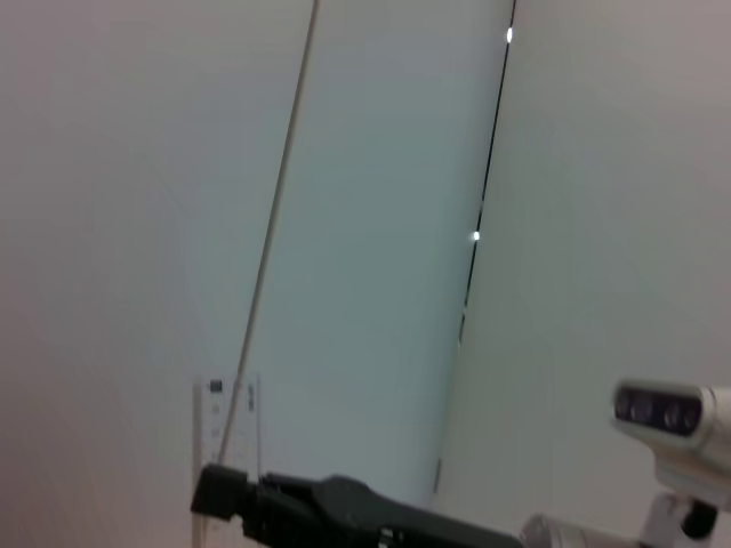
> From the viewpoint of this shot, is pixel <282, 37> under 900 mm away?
yes
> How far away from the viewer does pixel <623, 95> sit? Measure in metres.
0.837 m, roughly.
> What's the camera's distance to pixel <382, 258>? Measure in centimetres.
Estimated at 68.9 cm.
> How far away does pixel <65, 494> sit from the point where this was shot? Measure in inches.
It's about 16.6 in away.
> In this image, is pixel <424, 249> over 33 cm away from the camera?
yes
